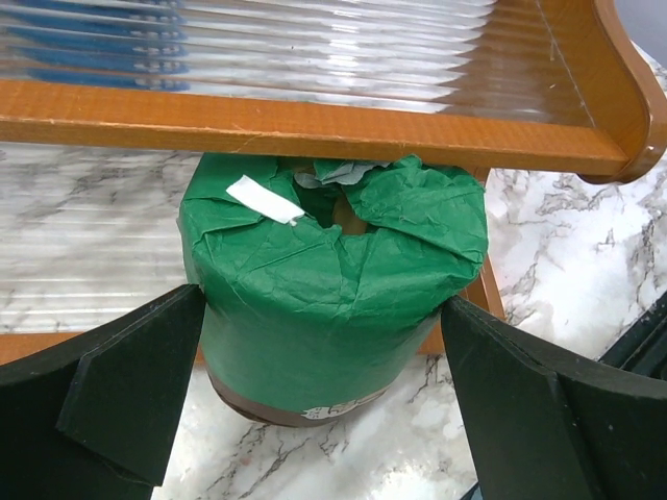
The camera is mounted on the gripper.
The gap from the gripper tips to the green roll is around 28 mm.
